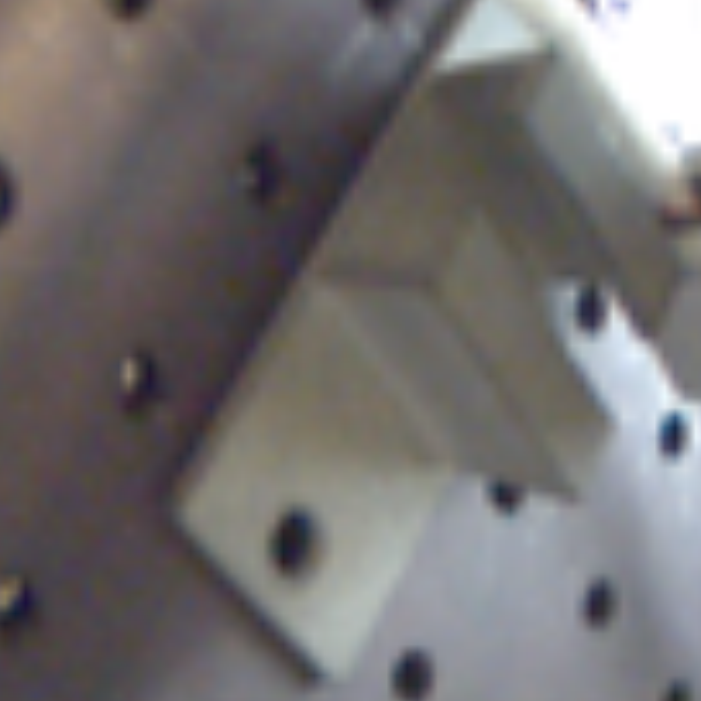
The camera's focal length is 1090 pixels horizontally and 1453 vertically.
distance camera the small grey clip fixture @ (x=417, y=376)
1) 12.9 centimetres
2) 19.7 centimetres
1) 12.9 centimetres

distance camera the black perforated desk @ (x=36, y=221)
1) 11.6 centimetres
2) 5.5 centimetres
1) 11.6 centimetres

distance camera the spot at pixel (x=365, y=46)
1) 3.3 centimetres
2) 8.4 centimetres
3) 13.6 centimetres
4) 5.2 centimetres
3) 13.6 centimetres

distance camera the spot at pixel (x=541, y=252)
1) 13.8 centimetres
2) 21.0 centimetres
1) 13.8 centimetres

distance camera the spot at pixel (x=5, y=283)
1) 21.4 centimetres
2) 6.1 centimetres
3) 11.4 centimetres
3) 11.4 centimetres

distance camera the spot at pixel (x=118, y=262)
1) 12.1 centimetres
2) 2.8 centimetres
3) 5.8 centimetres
1) 12.1 centimetres

